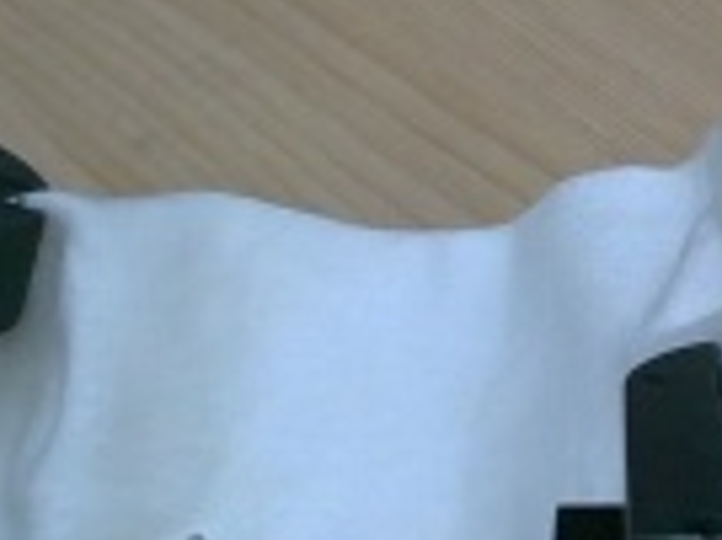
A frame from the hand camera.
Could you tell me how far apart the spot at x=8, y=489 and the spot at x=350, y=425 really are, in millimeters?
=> 47 millimeters
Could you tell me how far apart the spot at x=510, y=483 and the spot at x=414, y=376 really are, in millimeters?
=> 31 millimeters
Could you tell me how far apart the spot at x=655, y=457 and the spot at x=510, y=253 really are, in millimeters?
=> 86 millimeters
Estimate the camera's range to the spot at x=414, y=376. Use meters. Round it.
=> 0.16 meters
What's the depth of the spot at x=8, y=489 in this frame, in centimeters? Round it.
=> 17 centimeters
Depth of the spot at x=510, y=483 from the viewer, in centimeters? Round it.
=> 14 centimeters
